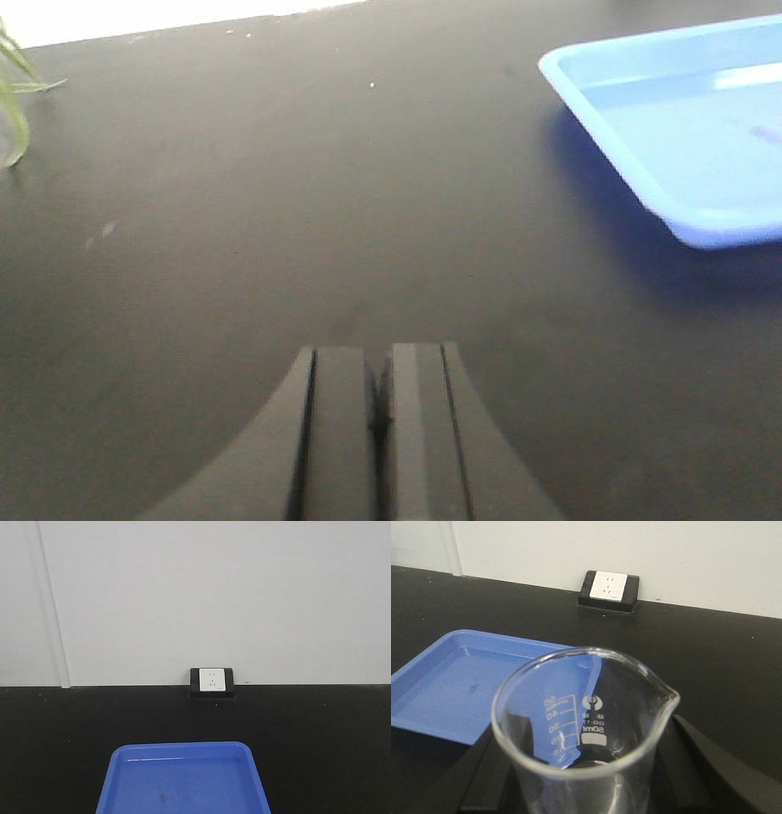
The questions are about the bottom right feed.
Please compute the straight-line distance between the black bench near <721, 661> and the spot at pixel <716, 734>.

Estimated: 204 millimeters.

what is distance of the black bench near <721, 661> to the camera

Somewhere near 608 millimeters.

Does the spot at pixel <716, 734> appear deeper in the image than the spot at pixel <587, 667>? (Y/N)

Y.

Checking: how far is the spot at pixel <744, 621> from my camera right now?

Its depth is about 755 millimeters.

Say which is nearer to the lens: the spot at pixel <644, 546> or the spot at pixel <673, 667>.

The spot at pixel <673, 667> is closer.

